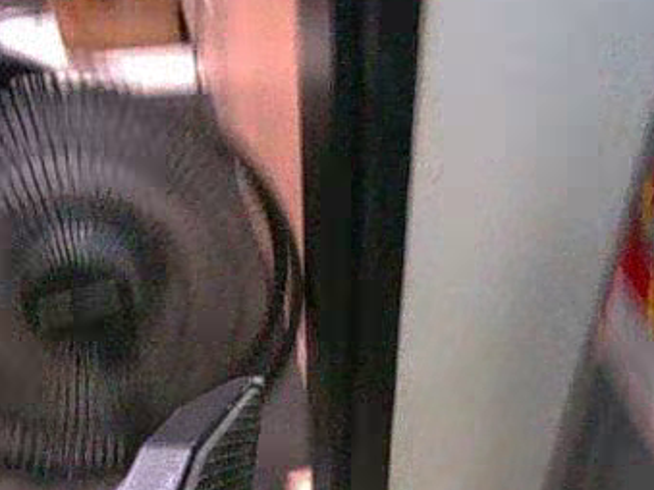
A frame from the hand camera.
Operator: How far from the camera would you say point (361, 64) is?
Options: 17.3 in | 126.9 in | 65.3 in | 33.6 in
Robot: 17.3 in
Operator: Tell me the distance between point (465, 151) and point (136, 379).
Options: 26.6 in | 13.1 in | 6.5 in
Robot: 13.1 in
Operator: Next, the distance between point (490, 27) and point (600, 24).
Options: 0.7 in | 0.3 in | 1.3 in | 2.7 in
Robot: 2.7 in
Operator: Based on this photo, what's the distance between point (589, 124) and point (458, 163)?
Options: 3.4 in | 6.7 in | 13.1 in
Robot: 3.4 in
